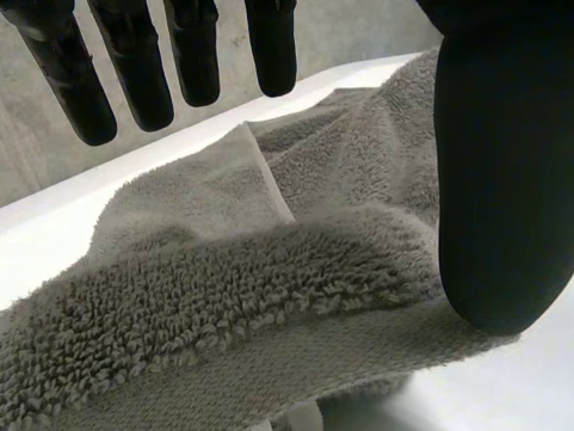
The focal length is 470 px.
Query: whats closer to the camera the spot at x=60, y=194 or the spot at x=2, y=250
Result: the spot at x=2, y=250
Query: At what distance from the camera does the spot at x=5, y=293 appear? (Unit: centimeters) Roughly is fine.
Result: approx. 37 cm
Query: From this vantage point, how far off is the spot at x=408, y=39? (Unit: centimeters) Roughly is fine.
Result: approx. 119 cm
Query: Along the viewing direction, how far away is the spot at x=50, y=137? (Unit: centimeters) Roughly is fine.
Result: approx. 65 cm
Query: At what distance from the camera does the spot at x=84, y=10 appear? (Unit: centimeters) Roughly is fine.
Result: approx. 66 cm
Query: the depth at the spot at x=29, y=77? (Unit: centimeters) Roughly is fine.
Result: approx. 63 cm
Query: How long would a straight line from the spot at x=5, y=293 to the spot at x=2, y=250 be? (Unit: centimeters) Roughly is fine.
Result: approx. 12 cm
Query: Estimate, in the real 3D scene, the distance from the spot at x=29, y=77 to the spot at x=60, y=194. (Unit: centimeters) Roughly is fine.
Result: approx. 17 cm
